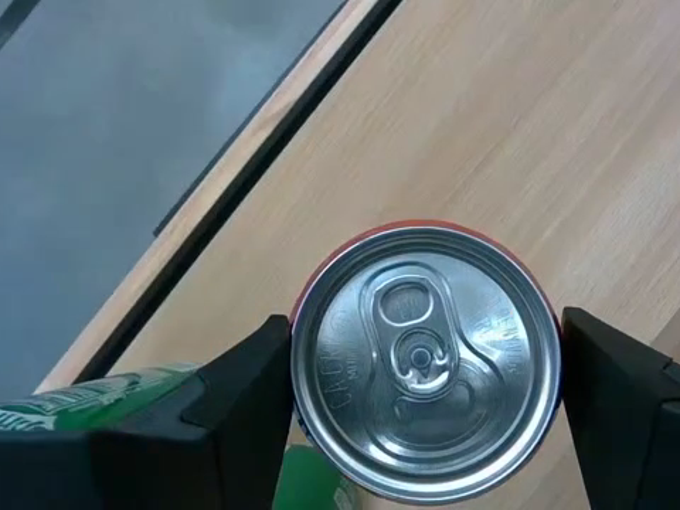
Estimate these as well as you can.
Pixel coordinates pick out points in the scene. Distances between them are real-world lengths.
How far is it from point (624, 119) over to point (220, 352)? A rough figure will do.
~22 centimeters

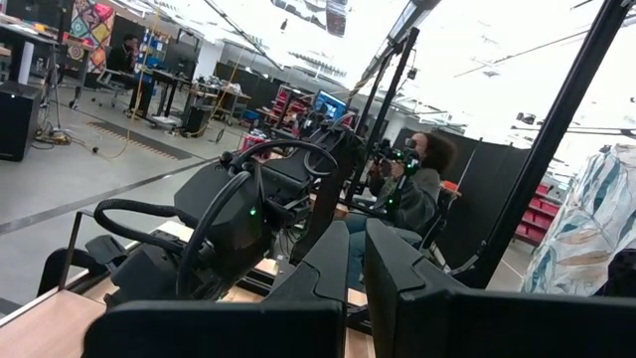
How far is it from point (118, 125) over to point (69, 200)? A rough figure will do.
~292 centimeters

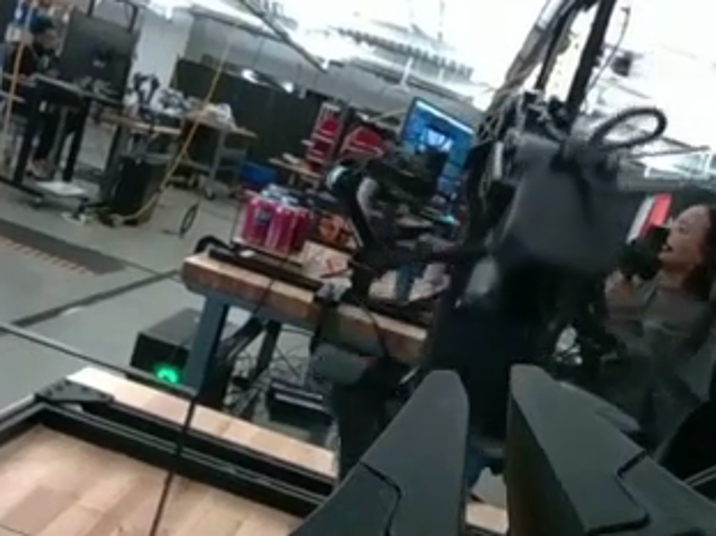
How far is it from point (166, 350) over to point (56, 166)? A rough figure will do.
~395 centimeters

